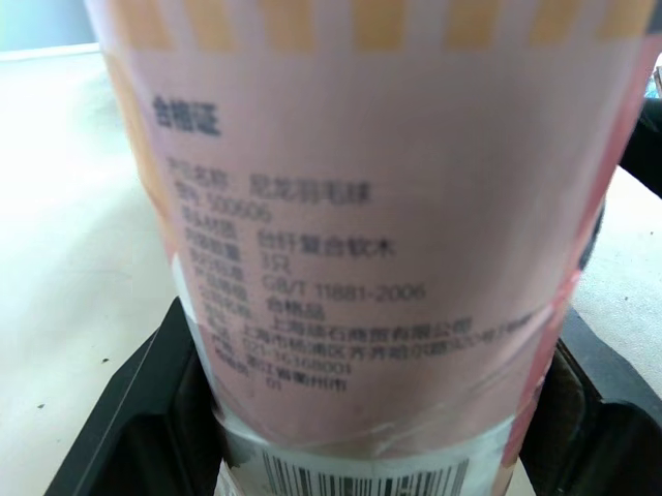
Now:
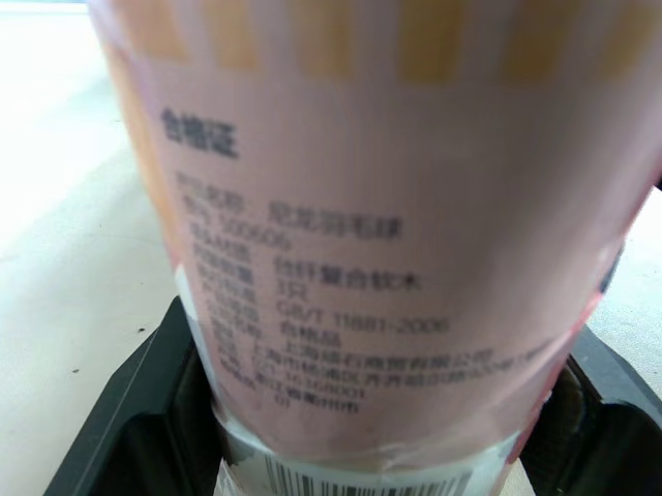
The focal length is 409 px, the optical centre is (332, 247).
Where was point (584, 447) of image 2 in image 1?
on the gripper
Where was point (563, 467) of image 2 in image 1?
on the gripper
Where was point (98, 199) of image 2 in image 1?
[97, 233]
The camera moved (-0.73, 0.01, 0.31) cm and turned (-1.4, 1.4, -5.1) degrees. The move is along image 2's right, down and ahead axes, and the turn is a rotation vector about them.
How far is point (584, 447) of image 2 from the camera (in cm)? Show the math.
In image 1: it moves with the camera, so can't triangulate
Depth ~ 6.0 cm
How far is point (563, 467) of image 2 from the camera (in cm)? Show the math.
In image 1: it moves with the camera, so can't triangulate
Depth ~ 6.2 cm
